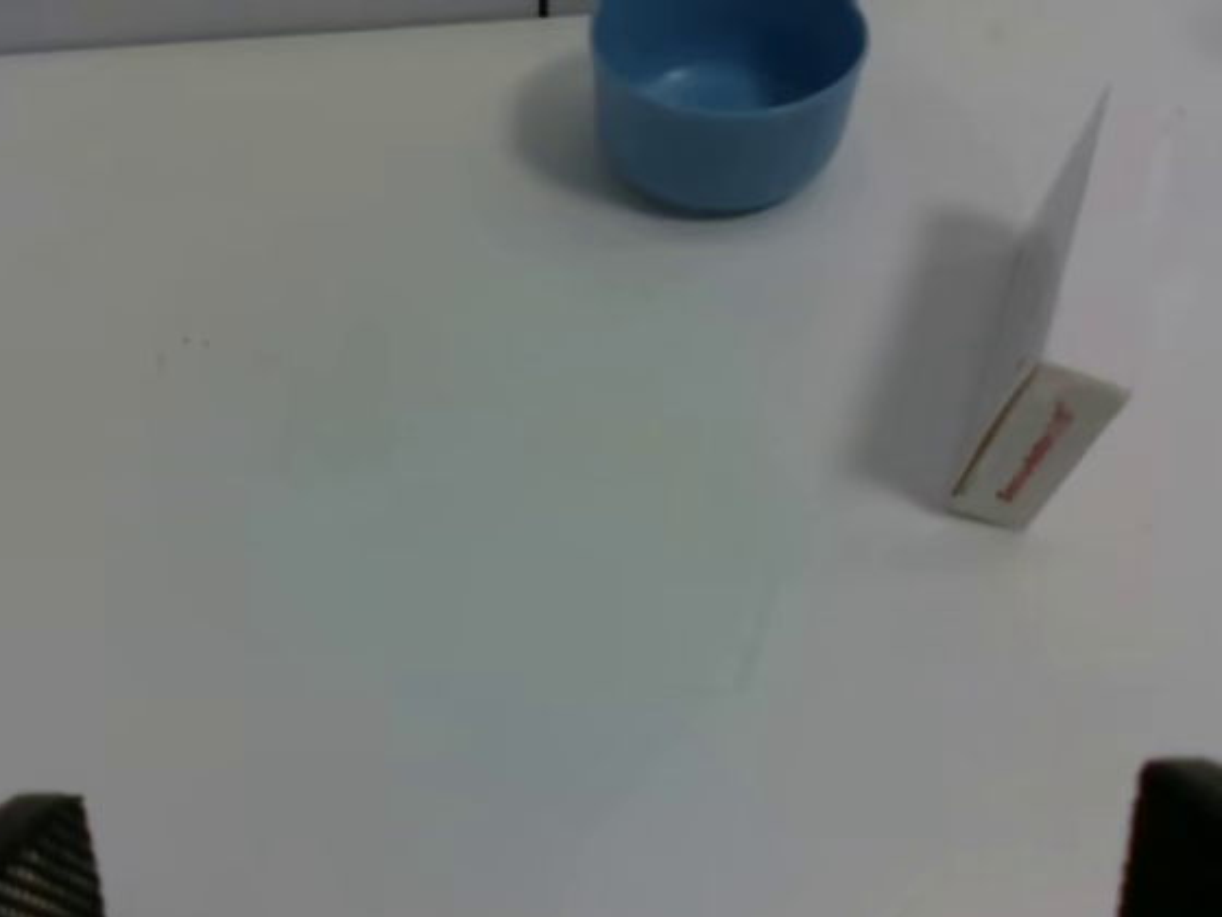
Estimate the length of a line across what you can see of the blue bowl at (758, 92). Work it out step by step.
Actual span ≈ 10.2 cm
Opposite edges: (598, 106), (849, 106)
Apparent span = 849 − 598 = 251 px
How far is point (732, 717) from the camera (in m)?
0.410
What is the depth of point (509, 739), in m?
0.407
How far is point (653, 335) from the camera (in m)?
0.525
